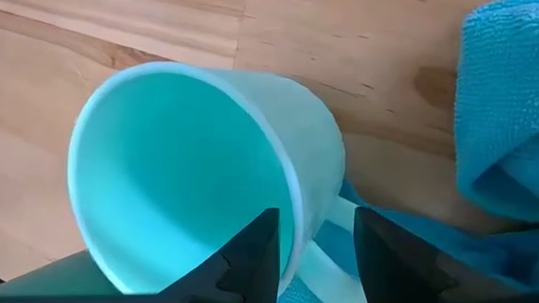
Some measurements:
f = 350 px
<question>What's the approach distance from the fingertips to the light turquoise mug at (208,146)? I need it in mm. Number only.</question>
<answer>65</answer>
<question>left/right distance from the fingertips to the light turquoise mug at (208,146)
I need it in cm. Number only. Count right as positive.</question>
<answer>-5.1</answer>
